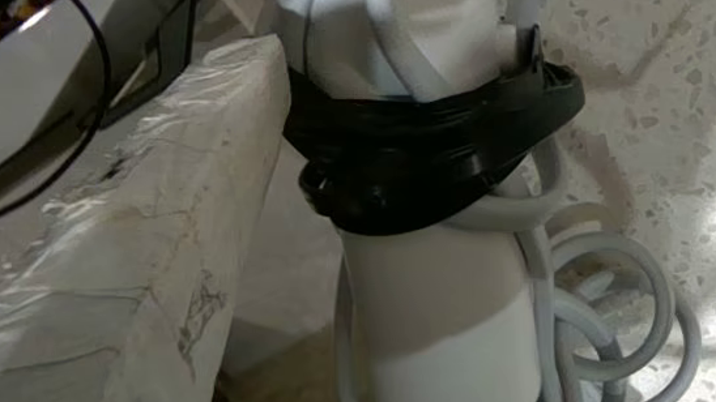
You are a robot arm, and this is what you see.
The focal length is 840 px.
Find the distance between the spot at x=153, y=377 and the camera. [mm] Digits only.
85
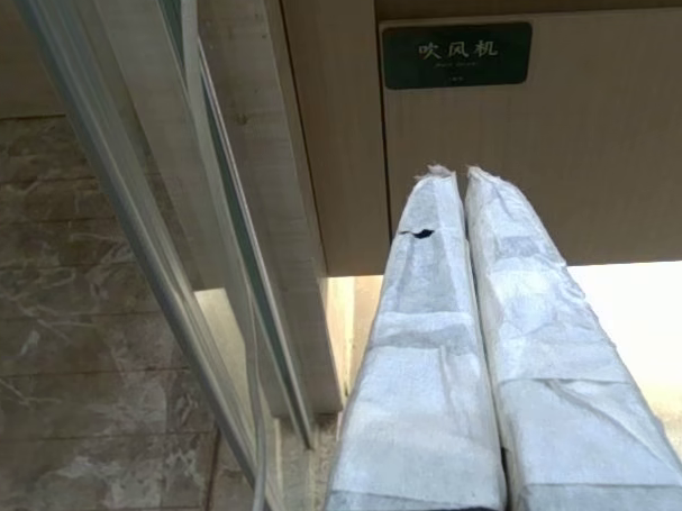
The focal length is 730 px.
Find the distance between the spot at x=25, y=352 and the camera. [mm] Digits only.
874
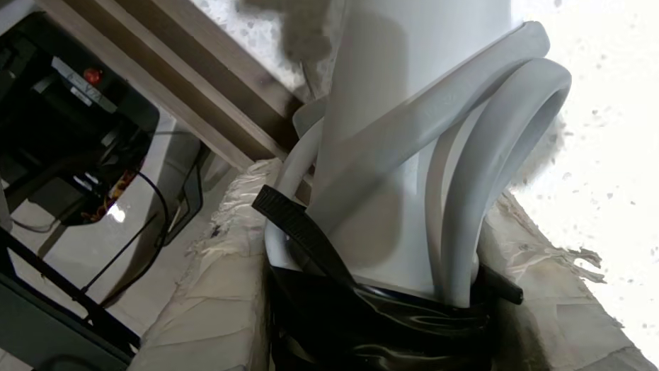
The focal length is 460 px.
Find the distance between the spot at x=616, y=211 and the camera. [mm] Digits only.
205
